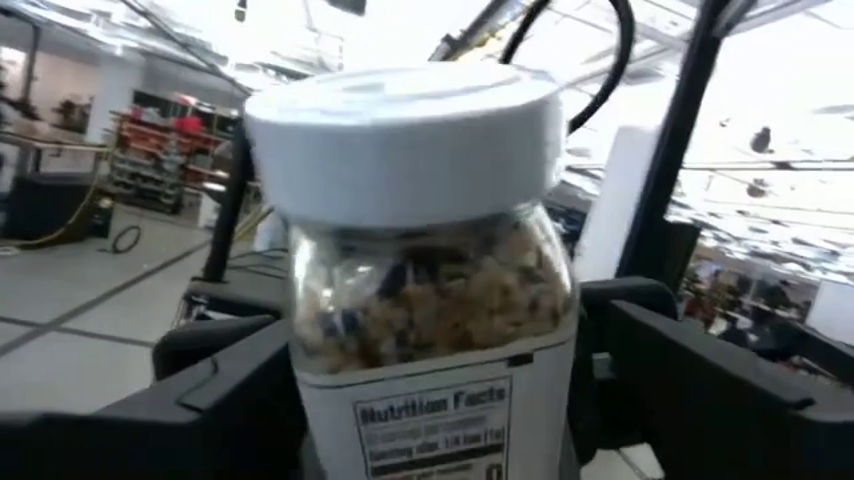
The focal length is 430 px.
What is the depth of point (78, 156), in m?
3.98
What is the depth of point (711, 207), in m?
4.36
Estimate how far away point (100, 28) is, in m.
4.42
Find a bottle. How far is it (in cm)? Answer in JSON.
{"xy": [407, 154], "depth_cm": 5.5}
